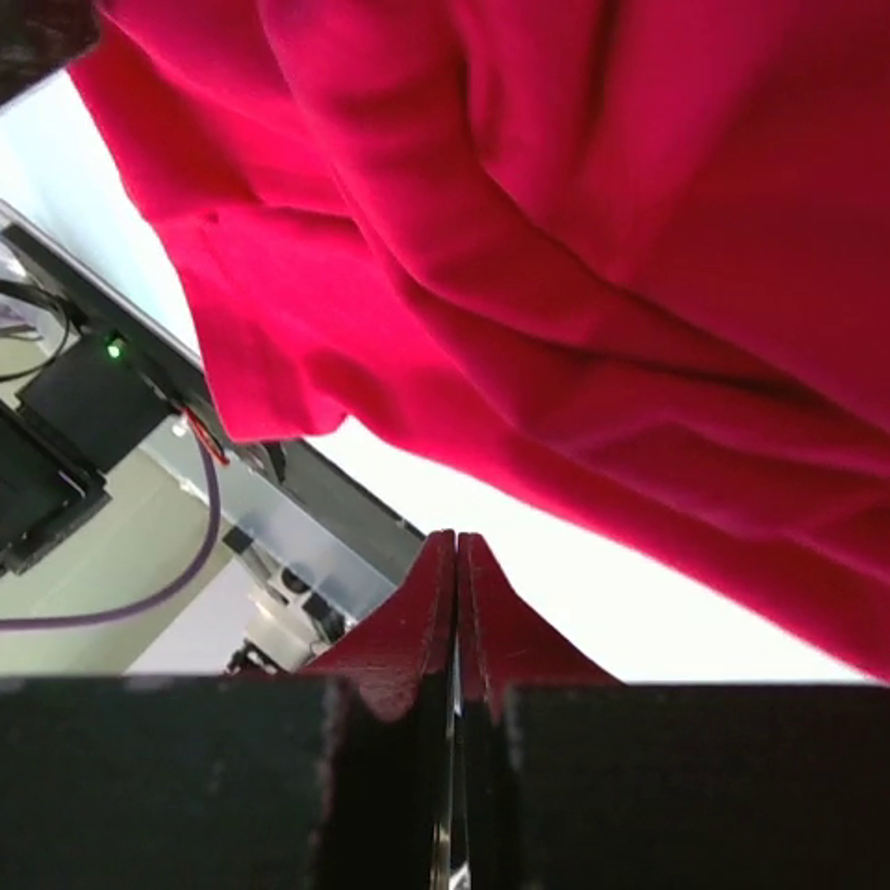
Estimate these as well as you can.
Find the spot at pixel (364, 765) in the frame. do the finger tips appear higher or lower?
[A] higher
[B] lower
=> [A]
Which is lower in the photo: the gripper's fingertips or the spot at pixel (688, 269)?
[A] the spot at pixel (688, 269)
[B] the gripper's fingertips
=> [B]
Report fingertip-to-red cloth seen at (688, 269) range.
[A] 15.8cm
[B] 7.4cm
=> [B]
